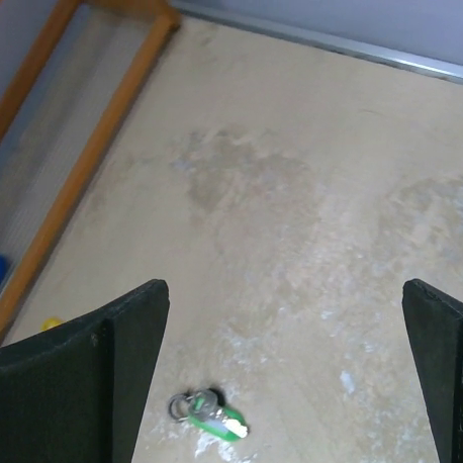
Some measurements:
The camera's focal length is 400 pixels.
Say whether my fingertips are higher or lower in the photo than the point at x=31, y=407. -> In the photo, the fingertips appear higher than the point at x=31, y=407.
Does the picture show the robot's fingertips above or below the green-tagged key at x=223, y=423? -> In the picture, the robot's fingertips are above the green-tagged key at x=223, y=423.
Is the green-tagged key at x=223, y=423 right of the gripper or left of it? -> Confirmed: left.
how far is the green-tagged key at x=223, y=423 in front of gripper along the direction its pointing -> Close to 0.8 centimeters.
